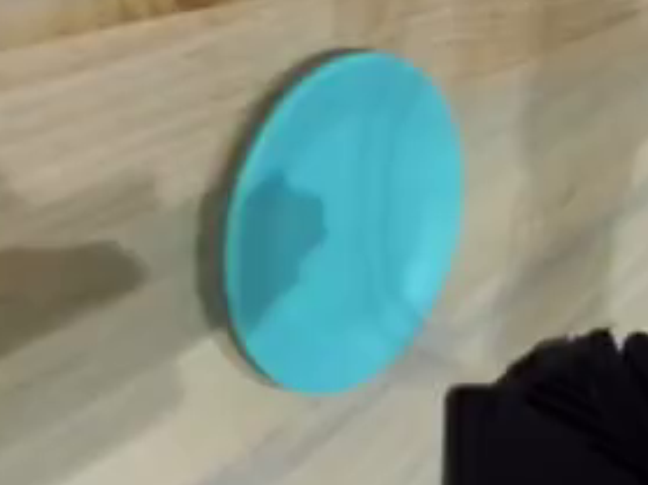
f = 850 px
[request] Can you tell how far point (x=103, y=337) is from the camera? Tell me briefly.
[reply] Point (x=103, y=337) appears at a camera distance of 22.9 centimeters.
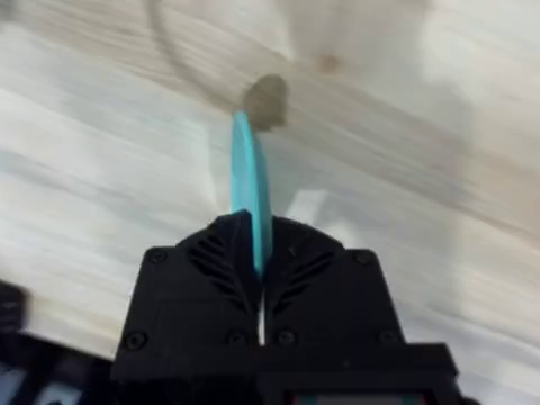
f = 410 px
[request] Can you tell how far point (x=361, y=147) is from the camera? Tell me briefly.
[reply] Point (x=361, y=147) appears at a camera distance of 25.3 centimeters.
